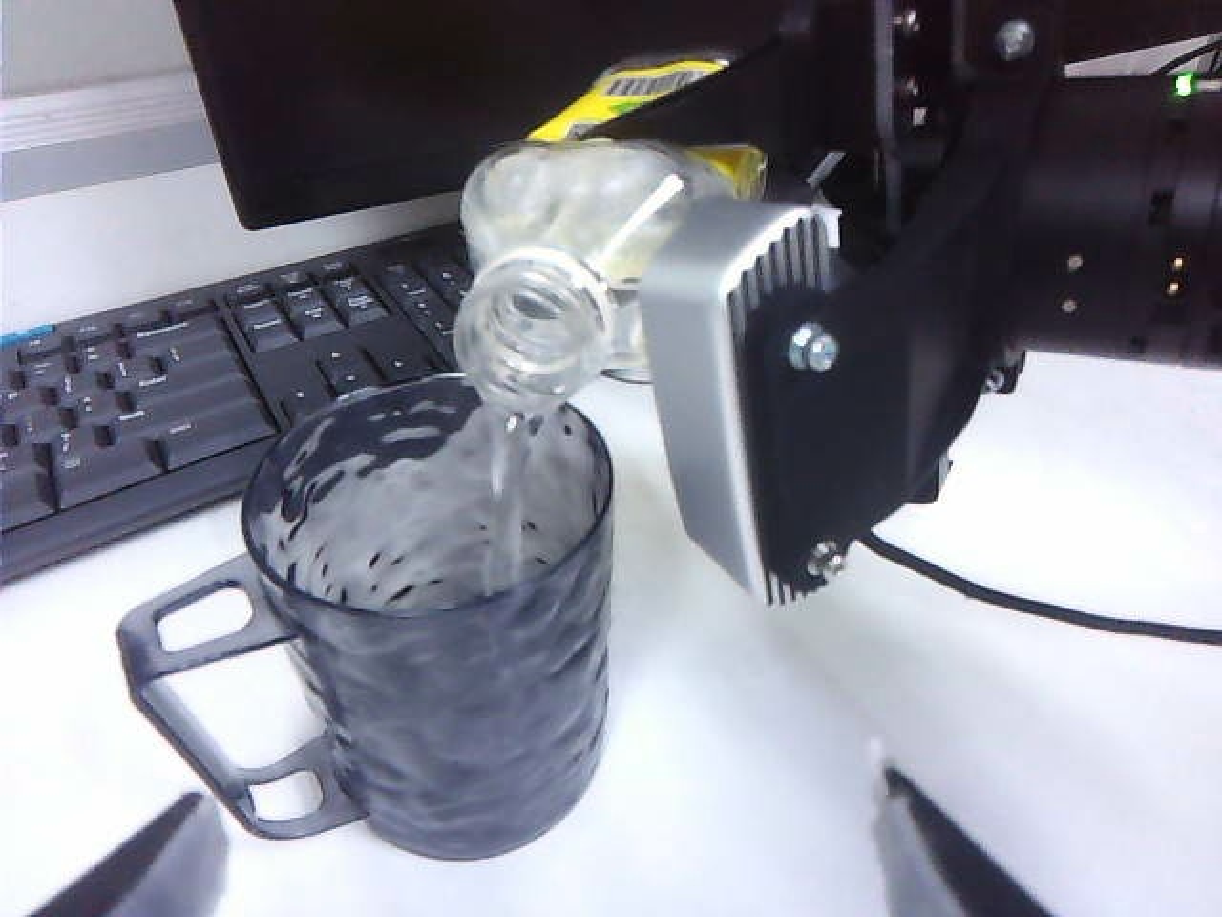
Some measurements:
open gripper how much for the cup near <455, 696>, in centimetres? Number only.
9.7
